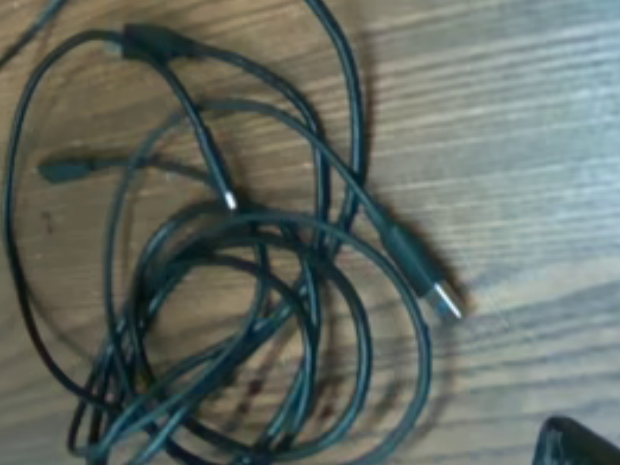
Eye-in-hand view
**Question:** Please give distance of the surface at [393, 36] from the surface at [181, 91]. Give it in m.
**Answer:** 0.095 metres.

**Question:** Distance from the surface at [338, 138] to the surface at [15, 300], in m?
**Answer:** 0.203 metres.

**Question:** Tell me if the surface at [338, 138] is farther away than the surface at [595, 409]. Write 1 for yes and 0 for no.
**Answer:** 1

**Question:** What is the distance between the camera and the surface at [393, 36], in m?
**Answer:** 0.280 metres.

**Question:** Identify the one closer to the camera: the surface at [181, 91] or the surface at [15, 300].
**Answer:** The surface at [181, 91].

